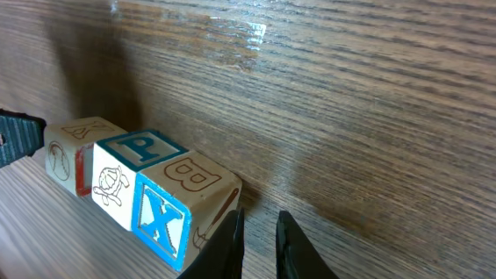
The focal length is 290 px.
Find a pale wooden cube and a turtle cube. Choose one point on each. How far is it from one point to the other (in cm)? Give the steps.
Pale wooden cube: pixel (70, 138), depth: about 13.8 cm
Turtle cube: pixel (132, 152), depth: about 11.9 cm
Offset across the image: about 4.0 cm
Depth offset = 13.8 - 11.9 = 1.9 cm
Straight-line distance = sqrt(offset across the image^2 + depth offset^2) = sqrt(4.0^2 + 1.9^2) = 4.4 cm
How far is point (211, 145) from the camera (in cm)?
12.4
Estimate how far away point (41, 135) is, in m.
0.146
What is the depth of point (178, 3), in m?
0.119
